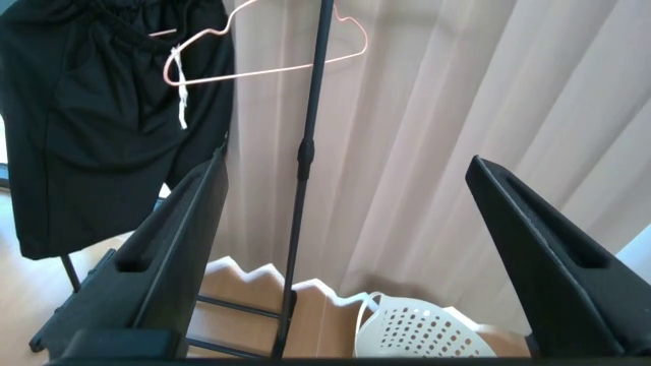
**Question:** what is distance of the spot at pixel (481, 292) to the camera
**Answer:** 1.259 metres.

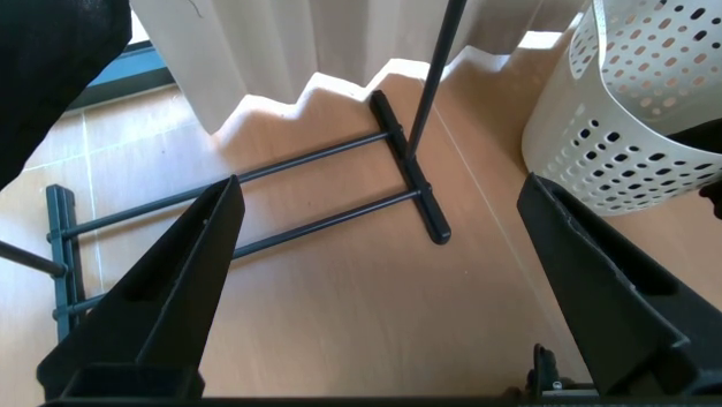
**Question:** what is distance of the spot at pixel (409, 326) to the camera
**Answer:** 0.748 metres.

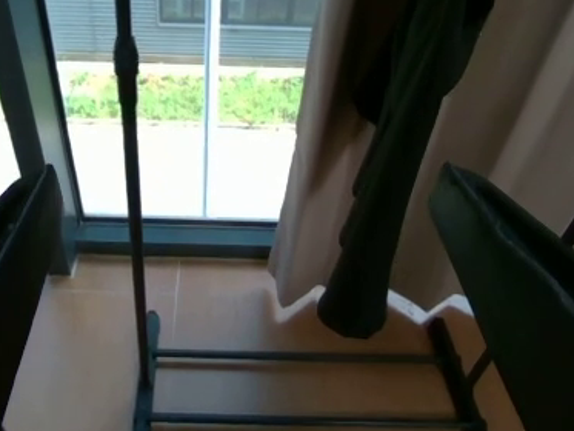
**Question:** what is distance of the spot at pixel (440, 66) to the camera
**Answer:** 0.502 metres.

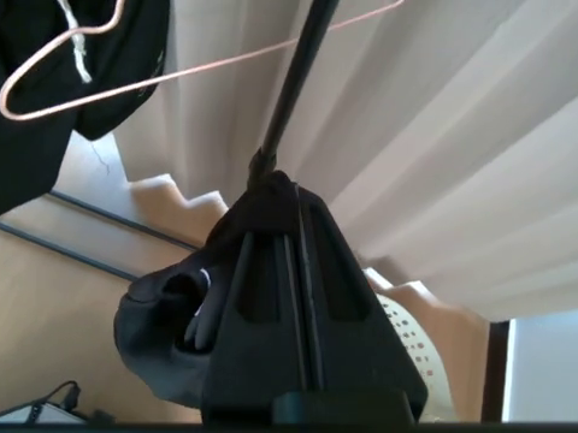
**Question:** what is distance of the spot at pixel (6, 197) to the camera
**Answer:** 0.604 metres.

